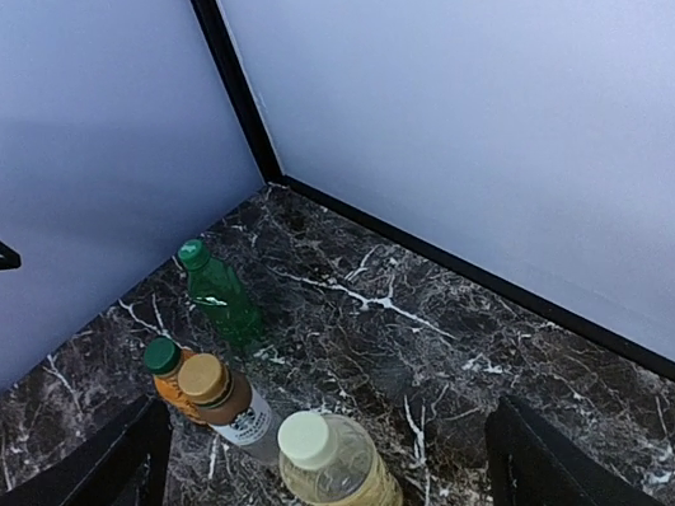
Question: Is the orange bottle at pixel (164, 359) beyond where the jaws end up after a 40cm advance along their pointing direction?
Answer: No

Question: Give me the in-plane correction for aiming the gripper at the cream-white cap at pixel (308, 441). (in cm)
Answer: Jog 1.2cm to the left and 12.0cm down.

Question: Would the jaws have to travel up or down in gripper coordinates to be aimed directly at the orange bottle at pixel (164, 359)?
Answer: In the gripper's frame, pointing straight at the orange bottle at pixel (164, 359) requires the gripper to move down.

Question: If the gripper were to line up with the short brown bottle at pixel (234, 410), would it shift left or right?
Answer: I'm going with left.

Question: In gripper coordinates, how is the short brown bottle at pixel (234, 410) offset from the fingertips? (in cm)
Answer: The fingertips will meet the short brown bottle at pixel (234, 410) after a gripper-frame move of 7.6cm to the left, 19.7cm down and 15.0cm forward.

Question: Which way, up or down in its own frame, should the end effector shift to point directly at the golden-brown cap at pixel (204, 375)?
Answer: To aim directly at the golden-brown cap at pixel (204, 375), the end effector must shift, in its own frame, down.

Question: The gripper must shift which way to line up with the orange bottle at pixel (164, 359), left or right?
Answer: left

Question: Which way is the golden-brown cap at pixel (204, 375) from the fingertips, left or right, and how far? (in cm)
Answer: 9.6cm to the left to line up with the golden-brown cap at pixel (204, 375).

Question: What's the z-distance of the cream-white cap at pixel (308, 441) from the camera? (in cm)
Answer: It's 21.1cm away.

